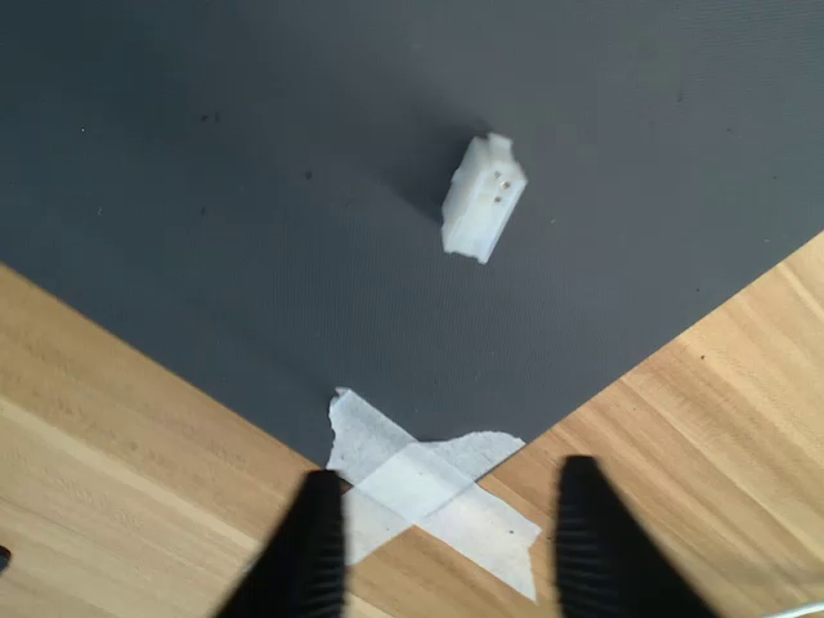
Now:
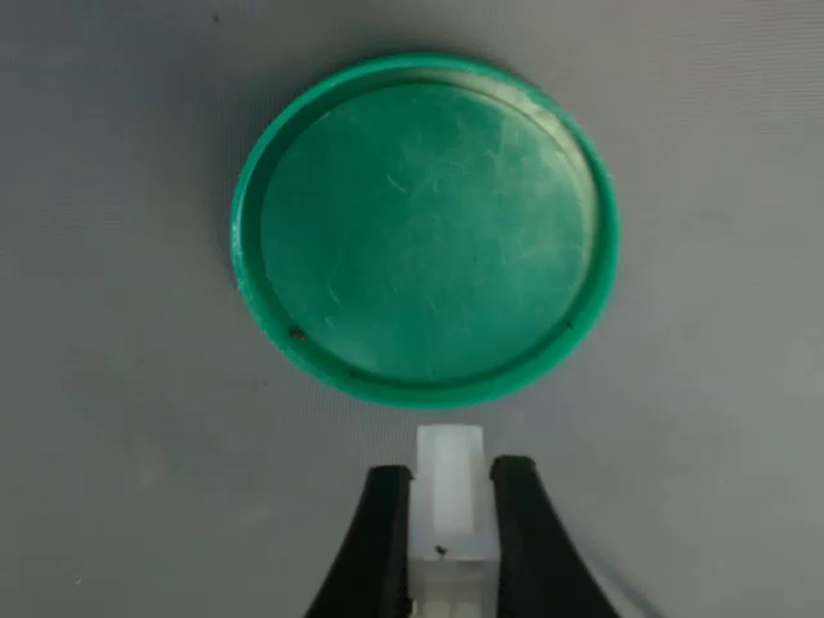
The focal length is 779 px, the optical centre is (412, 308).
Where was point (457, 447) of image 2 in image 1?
moved
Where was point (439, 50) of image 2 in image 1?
out of view
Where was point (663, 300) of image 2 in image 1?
out of view
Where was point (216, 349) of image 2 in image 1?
out of view
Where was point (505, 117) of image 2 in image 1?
out of view
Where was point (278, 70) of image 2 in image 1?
out of view
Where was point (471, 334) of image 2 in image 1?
out of view
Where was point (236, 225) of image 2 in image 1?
out of view
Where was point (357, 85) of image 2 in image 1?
out of view
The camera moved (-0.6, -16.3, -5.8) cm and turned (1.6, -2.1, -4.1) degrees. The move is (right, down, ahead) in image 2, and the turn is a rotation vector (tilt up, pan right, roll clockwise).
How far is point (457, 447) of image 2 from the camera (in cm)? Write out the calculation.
Match in image 1: it moved, so can't triangulate
Depth by eye ≈ 11.3 cm
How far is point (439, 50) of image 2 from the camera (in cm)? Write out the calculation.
Match in image 1: out of view, so can't triangulate
Depth by eye ≈ 16.0 cm
